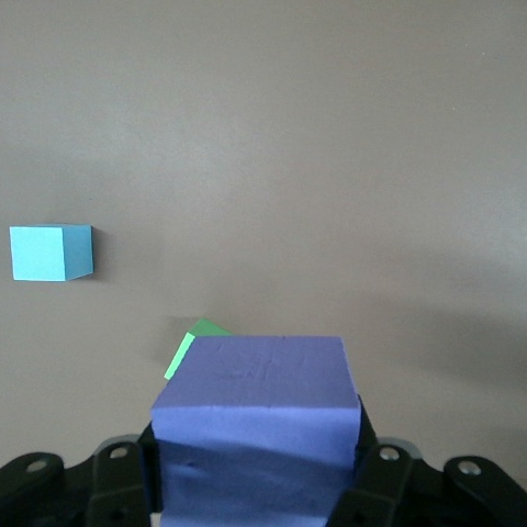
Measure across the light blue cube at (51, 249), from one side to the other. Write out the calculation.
Real span ≈ 6.1 cm
Edges: (51, 224), (51, 280)
Span in pixels = 280 - 224 = 56 px
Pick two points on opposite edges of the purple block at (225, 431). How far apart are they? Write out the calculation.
Real span ≈ 5.9 cm
Edges: (154, 431), (358, 431)
Span in pixels = 358 - 154 = 204 px
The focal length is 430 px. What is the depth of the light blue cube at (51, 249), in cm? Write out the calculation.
Depth = focal length × real span / span in pixels = 430 × 6.1 / 56 = 46.8 cm
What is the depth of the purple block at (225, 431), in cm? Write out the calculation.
Depth = focal length × real span / span in pixels = 430 × 5.9 / 204 = 12.4 cm
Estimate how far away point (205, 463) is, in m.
0.118
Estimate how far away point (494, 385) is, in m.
0.514
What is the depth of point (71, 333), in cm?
53.4
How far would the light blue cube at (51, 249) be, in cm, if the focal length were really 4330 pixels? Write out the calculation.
Depth = focal length × real span / span in pixels = 4330 × 6.1 / 56 = 471.7 cm
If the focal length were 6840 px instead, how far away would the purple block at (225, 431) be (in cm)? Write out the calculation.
Depth = focal length × real span / span in pixels = 6840 × 5.9 / 204 = 197.8 cm
